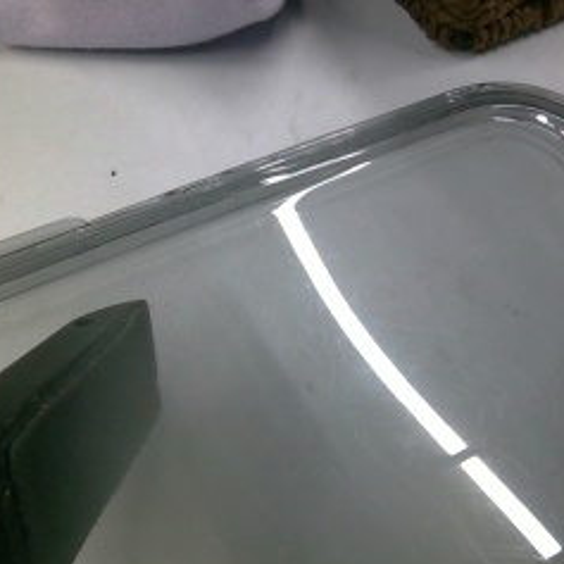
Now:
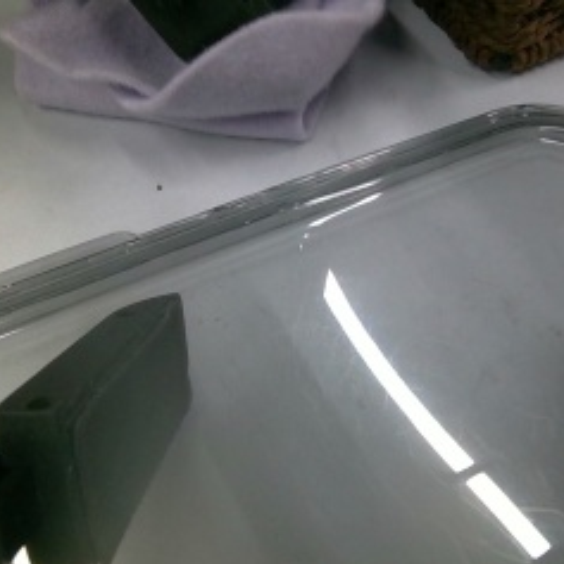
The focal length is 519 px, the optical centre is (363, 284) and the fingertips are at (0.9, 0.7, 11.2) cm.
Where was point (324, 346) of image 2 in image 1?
[294, 333]
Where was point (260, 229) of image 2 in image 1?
[215, 212]
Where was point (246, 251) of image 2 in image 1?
[200, 234]
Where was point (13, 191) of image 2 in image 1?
out of view
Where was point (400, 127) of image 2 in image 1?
[358, 106]
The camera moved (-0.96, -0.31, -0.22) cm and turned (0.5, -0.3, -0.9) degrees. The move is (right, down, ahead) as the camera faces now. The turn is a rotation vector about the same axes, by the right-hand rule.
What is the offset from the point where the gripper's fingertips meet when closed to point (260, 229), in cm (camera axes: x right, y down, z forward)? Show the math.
Same point in image 1: (215, 212)
Lens distortion: small
With the camera's turn undone = (215, 212) rotated by (-0.5, 0.3, 0.9) degrees = (219, 214)
Shift in x = 219 - 260 = -41 px
Pixels from centre = 219 - 363 = -144 px
Depth = (focal length * move right - pixels from centre * move ahead) / shift = (519 * (-0.96) - (-144) * (-0.22)) / (-41) = (-498.24 - 31.68) / (-41) = -529.92 / (-41) = 12.9 cm
Right of the camera = (x - centre x) * depth / focal length = (260 - 363) * 12.9 / 519 = -2.6 cm
Down from the camera = (y - centre y) * depth / focal length = (229 - 284) * 12.9 / 519 = -1.4 cm
Offset = (right, down, depth) - fingertips = (-2.6, -1.4, 12.9) - (0.9, 0.7, 11.2) = (-3.5, -2.1, 1.7) cm
Is that point where the fingertips would close? no
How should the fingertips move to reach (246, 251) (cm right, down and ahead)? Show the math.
Same point in image 1: (200, 234)
Lens distortion: small
With the camera's turn undone = (200, 234) rotated by (-0.5, 0.3, 0.9) degrees = (204, 236)
Shift in x = 204 - 246 = -42 px
Pixels from centre = 204 - 363 = -159 px
Depth = (focal length * move right - pixels from centre * move ahead) / shift = (519 * (-0.96) - (-159) * (-0.22)) / (-42) = (-498.24 - 34.98) / (-42) = -533.22 / (-42) = 12.7 cm
Right of the camera = (x - centre x) * depth / focal length = (246 - 363) * 12.7 / 519 = -2.9 cm
Down from the camera = (y - centre y) * depth / focal length = (251 - 284) * 12.7 / 519 = -0.8 cm
Offset = (right, down, depth) - fingertips = (-2.9, -0.8, 12.7) - (0.9, 0.7, 11.2) = (-3.8, -1.5, 1.5) cm
Is that point where the fingertips would close? no
